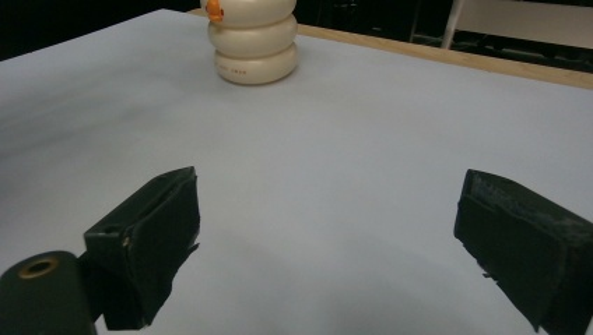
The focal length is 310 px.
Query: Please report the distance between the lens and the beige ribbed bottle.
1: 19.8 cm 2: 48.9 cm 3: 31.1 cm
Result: 3
